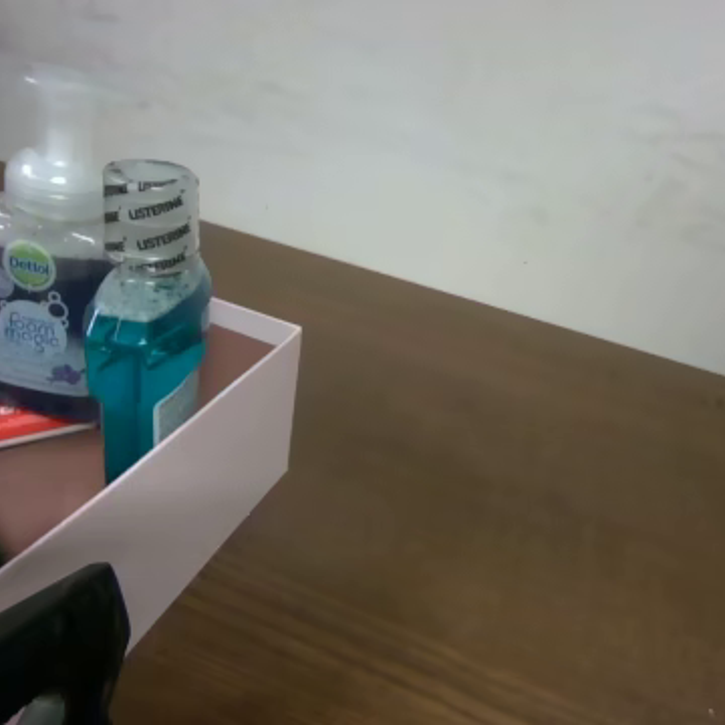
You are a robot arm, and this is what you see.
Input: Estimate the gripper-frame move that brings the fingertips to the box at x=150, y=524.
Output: Left 107 millimetres / down 83 millimetres / forward 121 millimetres.
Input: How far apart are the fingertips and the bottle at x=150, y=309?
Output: About 178 millimetres.
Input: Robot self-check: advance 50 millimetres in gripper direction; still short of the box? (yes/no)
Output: Yes.
